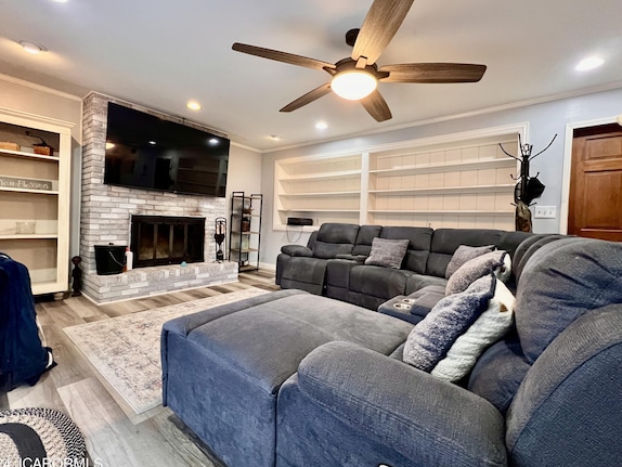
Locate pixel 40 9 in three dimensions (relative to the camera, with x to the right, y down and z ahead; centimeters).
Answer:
(-192, -159, 197)

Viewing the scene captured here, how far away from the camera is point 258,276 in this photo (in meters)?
5.05

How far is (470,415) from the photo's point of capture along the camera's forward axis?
0.63 meters

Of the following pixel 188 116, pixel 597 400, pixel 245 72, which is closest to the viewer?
pixel 597 400

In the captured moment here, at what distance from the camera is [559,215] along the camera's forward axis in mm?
3059

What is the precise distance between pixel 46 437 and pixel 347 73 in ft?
8.61

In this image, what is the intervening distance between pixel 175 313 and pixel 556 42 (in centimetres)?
418

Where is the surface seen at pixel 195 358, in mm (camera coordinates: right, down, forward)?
(-521, 561, 1286)

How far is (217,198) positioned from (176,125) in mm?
1323

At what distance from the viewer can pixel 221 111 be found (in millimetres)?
3797

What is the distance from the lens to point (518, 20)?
1.91m

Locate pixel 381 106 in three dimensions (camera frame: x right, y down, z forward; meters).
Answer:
(0.65, -1.16, 2.53)

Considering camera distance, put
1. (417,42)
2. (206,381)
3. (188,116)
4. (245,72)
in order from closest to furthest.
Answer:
(206,381), (417,42), (245,72), (188,116)

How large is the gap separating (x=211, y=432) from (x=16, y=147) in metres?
3.76

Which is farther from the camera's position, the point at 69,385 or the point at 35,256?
the point at 35,256

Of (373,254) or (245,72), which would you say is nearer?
(245,72)

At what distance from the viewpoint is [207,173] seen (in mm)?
4543

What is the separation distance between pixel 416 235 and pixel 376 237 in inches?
21.2

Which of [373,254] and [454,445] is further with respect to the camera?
[373,254]

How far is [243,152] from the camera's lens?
5515 mm

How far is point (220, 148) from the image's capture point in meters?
4.63

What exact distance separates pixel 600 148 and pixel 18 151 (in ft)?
20.5

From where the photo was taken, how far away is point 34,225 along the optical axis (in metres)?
3.33
